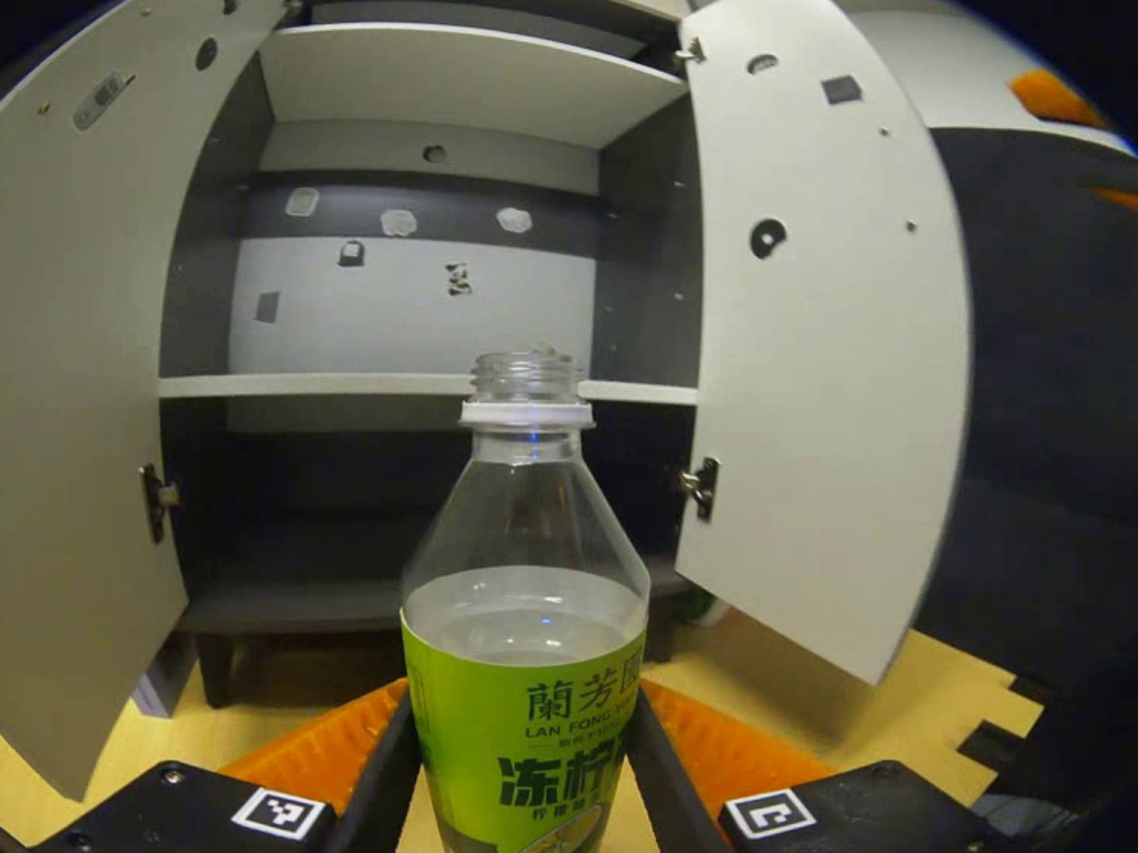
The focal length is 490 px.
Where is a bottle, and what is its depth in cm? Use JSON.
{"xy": [523, 588], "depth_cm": 9.8}
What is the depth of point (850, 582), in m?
0.262
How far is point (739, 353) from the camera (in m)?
0.368
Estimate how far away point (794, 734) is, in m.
0.341
